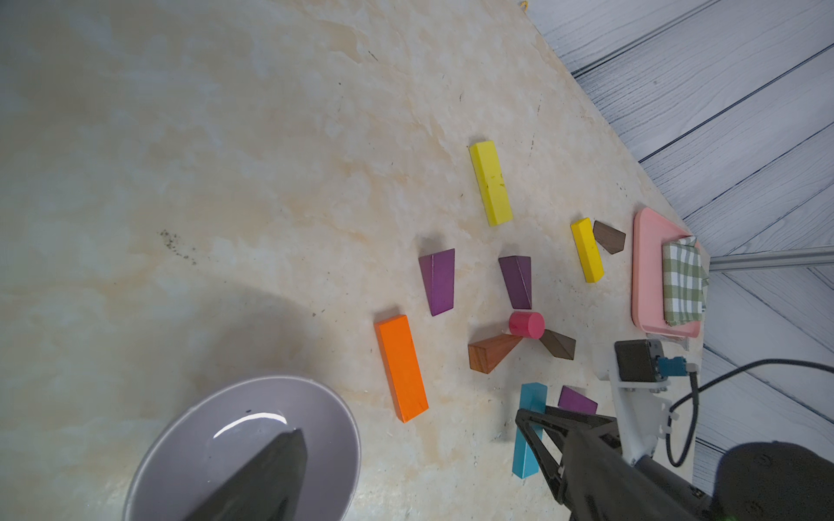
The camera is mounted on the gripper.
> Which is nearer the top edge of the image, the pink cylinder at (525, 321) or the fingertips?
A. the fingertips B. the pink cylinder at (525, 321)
B
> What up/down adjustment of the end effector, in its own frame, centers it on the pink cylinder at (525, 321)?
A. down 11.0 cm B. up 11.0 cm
A
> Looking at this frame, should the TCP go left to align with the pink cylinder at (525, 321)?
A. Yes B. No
B
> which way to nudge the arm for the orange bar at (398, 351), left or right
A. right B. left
B
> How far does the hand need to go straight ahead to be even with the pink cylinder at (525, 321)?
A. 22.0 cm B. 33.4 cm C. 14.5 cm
A
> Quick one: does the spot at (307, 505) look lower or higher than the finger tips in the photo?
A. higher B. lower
B
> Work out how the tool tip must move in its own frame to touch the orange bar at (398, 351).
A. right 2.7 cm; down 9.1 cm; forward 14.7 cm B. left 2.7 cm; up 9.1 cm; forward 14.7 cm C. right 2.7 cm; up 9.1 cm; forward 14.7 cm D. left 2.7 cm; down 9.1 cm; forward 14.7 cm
D
